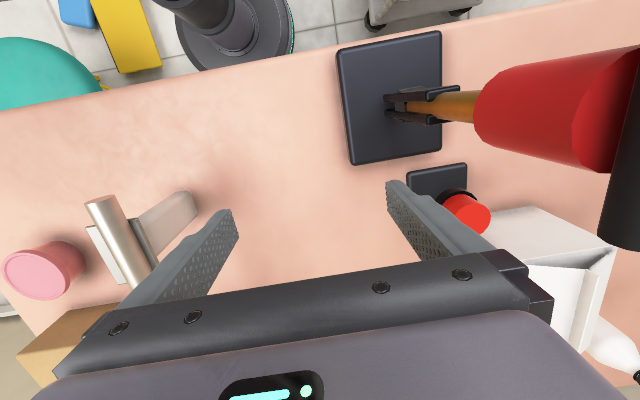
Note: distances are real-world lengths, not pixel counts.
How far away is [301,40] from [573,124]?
1.305 m

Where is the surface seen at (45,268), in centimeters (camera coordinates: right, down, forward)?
(-43.7, 10.9, 40.8)

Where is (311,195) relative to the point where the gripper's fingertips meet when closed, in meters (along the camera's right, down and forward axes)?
(-0.007, -0.015, 0.247)

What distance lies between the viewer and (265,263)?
1.571 ft

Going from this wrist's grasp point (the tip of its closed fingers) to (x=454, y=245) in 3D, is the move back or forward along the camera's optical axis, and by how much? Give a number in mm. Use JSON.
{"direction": "back", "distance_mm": 89}

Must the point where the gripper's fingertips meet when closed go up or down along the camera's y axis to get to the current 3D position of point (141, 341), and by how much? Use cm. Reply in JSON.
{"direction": "down", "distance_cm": 2.8}

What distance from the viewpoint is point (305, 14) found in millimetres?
1139

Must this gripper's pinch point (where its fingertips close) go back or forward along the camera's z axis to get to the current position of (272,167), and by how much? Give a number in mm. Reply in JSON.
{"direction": "forward", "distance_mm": 228}

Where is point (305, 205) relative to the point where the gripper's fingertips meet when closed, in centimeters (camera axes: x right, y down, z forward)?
(-1.7, 0.2, 25.3)

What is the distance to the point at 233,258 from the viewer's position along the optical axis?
0.473 metres

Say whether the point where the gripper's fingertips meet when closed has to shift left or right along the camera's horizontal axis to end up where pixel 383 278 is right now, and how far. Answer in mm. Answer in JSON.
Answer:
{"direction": "right", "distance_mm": 25}

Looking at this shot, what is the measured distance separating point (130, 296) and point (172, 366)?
6.4 centimetres

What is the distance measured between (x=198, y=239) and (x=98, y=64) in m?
1.560

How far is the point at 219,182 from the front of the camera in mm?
420

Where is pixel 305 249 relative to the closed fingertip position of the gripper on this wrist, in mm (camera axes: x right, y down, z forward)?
(-19, 83, 285)

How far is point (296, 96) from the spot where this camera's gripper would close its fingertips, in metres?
0.250

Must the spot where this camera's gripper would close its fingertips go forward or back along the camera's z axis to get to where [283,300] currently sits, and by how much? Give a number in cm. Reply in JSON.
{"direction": "back", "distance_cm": 11.7}

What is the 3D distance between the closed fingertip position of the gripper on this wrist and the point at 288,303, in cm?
12.0

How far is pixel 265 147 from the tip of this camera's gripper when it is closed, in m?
0.247

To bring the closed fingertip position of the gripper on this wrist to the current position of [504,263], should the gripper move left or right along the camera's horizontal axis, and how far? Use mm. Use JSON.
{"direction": "right", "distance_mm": 65}
